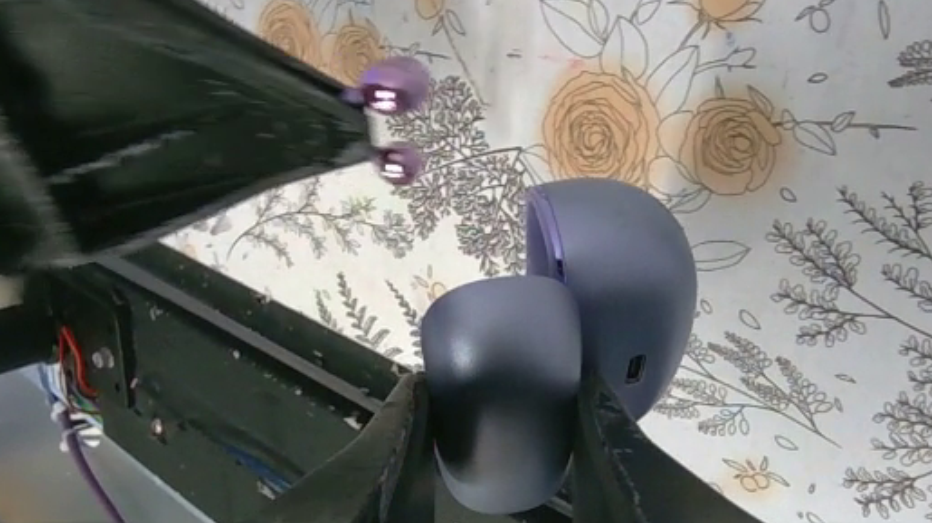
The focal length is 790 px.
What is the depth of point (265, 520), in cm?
8.1
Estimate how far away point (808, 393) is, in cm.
21.4
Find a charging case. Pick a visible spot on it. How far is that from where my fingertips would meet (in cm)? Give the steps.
Where the fingertips would meet: pixel (504, 393), depth ≈ 14.9 cm
Charging case: pixel (610, 247), depth ≈ 13.0 cm
Forward = object depth - fingertip depth = 13.0 - 14.9 = -1.9 cm
Right of the fingertips ≈ 1.8 cm
Down from the fingertips ≈ -2.6 cm
Distance = sqrt(forward^2 + right^2 + down^2) = sqrt((-1.9)^2 + 1.8^2 + (-2.6)^2) = 3.7 cm
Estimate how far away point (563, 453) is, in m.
0.131
